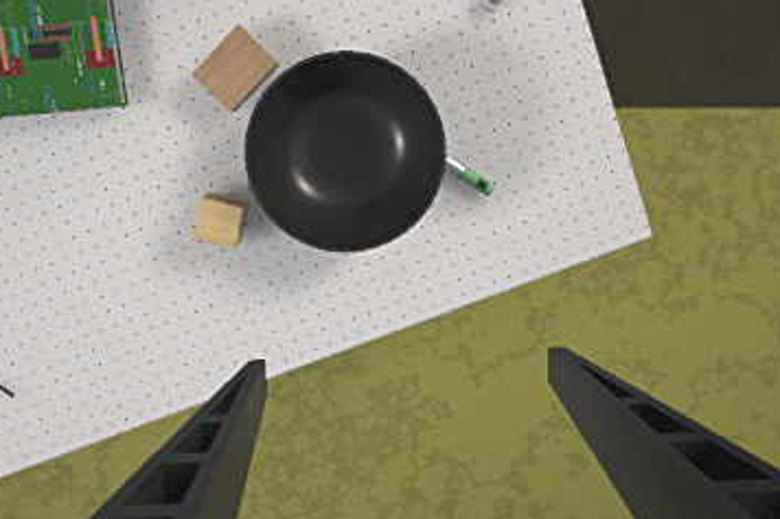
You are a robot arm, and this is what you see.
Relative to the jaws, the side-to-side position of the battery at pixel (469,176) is eight centimetres to the right.
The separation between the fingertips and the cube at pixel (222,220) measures thirty-two centimetres.
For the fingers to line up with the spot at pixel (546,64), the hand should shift fourteen centimetres to the right.
